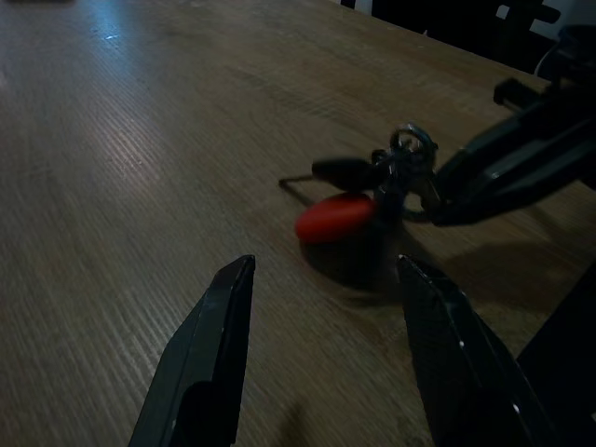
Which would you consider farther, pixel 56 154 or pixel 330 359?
pixel 56 154

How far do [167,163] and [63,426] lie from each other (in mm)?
154

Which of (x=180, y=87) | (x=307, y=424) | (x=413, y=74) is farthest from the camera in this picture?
(x=413, y=74)

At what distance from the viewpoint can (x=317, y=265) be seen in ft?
0.615

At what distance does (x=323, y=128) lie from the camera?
284 mm

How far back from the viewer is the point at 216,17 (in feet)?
1.502

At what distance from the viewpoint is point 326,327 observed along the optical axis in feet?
0.536

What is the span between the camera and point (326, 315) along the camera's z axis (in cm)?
16.8

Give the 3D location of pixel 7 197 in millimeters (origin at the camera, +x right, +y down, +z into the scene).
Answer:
(-166, -11, 207)

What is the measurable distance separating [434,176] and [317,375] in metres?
0.101

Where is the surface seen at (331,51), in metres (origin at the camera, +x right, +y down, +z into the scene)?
(0.035, -0.181, 0.402)

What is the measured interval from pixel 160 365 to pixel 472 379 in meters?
0.059

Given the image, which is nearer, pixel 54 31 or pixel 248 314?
pixel 248 314

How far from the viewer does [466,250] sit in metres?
0.202

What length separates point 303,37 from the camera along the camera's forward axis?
42.6 centimetres

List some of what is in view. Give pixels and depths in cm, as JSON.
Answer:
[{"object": "keys", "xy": [373, 192], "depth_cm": 18.6}]

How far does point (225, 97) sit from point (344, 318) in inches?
8.69

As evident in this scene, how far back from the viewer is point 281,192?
22.5cm
